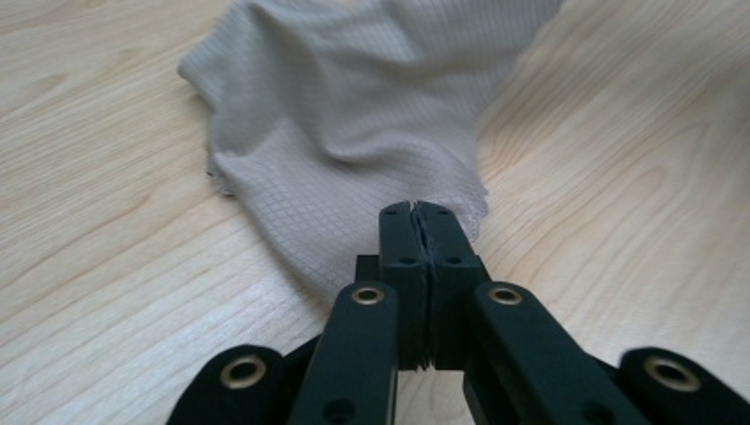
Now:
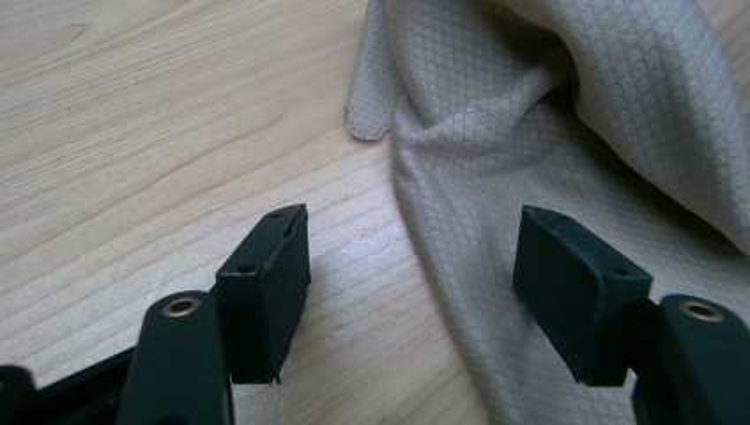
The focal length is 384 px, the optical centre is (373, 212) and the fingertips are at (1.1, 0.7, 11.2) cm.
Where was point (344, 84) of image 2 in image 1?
[208, 159]
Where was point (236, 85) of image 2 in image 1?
[102, 171]
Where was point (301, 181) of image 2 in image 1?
[165, 259]
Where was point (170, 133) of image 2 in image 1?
[34, 226]
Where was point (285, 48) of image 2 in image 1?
[152, 129]
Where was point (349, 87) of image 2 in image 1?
[211, 162]
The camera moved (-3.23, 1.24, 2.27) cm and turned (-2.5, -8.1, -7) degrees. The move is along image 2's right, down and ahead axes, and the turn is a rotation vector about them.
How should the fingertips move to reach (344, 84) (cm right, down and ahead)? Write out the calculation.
Match in image 1: (208, 159)
Lens distortion: small
With the camera's turn undone = (208, 159) rotated by (2.5, 8.1, 7) degrees = (276, 129)
Shift in x = 276 - 344 = -68 px
Pixels from centre = 276 - 373 = -97 px
Depth = (focal length · move right - pixels from centre · move ahead) / shift = (384 · (-3.23) - (-97) · 2.27) / (-68) = (-1240.32 - (-220.19)) / (-68) = -1020.13 / (-68) = 15.0 cm
Right of the camera = (x - centre x) · depth / focal length = (344 - 373) · 15.0 / 384 = -1.1 cm
Down from the camera = (y - centre y) · depth / focal length = (84 - 212) · 15.0 / 384 = -5.0 cm
From the fingertips = (right, down, depth) - fingertips = (-1.1, -5.0, 15.0) - (1.1, 0.7, 11.2) = (-2.2, -5.7, 3.8) cm
Between the fingers? no
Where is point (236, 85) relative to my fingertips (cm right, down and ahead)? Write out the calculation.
Match in image 1: (102, 171)
Lens distortion: small
With the camera's turn undone = (102, 171) rotated by (2.5, 8.1, 7) degrees = (182, 131)
Shift in x = 182 - 236 = -54 px
Pixels from centre = 182 - 373 = -191 px
Depth = (focal length · move right - pixels from centre · move ahead) / shift = (384 · (-3.23) - (-191) · 2.27) / (-54) = (-1240.32 - (-433.57)) / (-54) = -806.75 / (-54) = 14.9 cm
Right of the camera = (x - centre x) · depth / focal length = (236 - 373) · 14.9 / 384 = -5.3 cm
Down from the camera = (y - centre y) · depth / focal length = (85 - 212) · 14.9 / 384 = -4.9 cm
From the fingertips = (right, down, depth) - fingertips = (-5.3, -4.9, 14.9) - (1.1, 0.7, 11.2) = (-6.4, -5.6, 3.7) cm
Between the fingers? no
